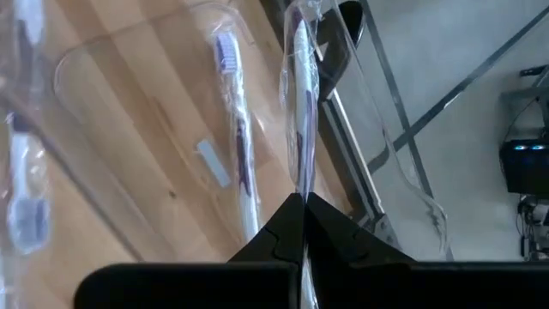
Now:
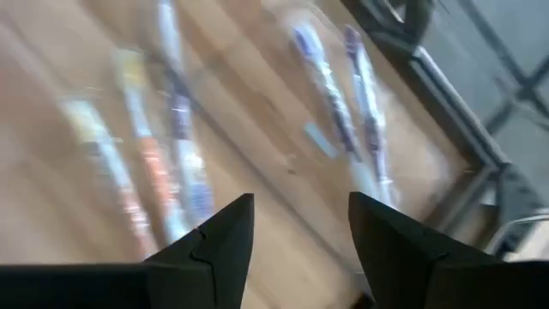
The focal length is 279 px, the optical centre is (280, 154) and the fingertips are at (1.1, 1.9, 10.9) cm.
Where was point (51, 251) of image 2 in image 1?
out of view
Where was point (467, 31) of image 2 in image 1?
[375, 81]
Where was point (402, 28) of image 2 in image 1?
[322, 66]
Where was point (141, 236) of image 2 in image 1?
out of view
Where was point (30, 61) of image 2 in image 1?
out of view
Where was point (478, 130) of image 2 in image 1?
[367, 181]
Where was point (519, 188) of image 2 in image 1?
[386, 236]
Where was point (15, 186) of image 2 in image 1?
out of view
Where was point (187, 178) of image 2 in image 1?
[17, 188]
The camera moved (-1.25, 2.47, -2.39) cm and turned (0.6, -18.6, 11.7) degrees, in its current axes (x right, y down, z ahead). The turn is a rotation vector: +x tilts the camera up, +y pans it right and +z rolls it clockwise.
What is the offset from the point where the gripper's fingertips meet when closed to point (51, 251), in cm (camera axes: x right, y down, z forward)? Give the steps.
In image 1: out of view, so can't triangulate
Depth by eye ≈ 19.0 cm
Right of the camera ≈ -15.8 cm
Down from the camera ≈ 6.7 cm
Offset = (right, down, depth) − fingertips = (-15.8, 6.7, 19.0) − (1.1, 1.9, 10.9) = (-16.9, 4.8, 8.1) cm
Between the fingers? no
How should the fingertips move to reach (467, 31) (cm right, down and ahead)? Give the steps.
In image 1: (375, 81)
Lens distortion: small
Corrected for the turn = (375, 81) rotated by (-0.6, 18.6, -11.7) degrees = (471, 40)
Parallax in y = 40 − 31 = 9 px, too small to triangulate
Depth by eye ≈ 25.7 cm
Right of the camera ≈ 17.4 cm
Down from the camera ≈ -11.5 cm
Offset = (right, down, depth) − fingertips = (17.4, -11.5, 25.7) − (1.1, 1.9, 10.9) = (16.3, -13.4, 14.8) cm
Between the fingers? no
